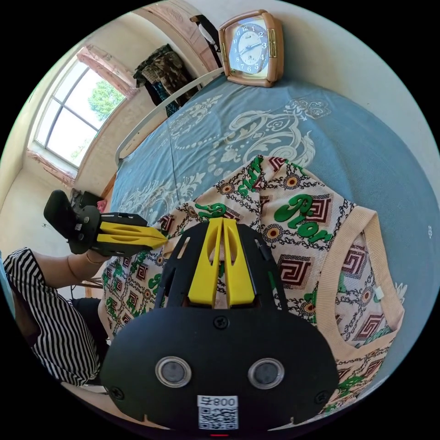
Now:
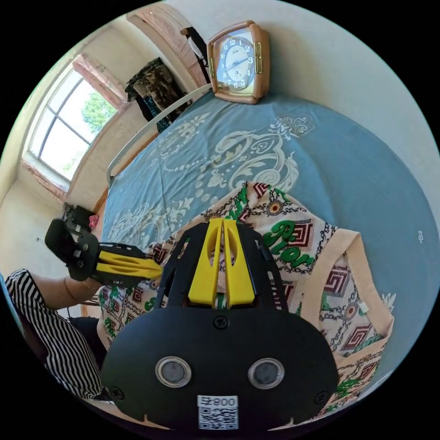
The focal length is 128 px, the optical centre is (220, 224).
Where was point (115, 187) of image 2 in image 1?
[124, 168]
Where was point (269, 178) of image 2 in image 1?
[285, 153]
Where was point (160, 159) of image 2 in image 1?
[170, 139]
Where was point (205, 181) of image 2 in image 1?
[218, 156]
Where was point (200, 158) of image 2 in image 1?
[212, 136]
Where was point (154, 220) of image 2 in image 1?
[163, 195]
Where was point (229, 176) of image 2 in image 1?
[244, 151]
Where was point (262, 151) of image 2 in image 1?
[278, 129]
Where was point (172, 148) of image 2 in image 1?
[183, 128]
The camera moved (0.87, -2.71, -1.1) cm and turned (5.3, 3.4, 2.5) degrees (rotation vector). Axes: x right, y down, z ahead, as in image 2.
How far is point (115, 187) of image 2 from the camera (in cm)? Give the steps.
In image 1: (124, 168)
Lens distortion: too large to triangulate
Depth by eye ≈ 61.3 cm
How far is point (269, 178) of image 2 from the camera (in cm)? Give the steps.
In image 1: (285, 153)
Lens distortion: too large to triangulate
Depth by eye ≈ 23.5 cm
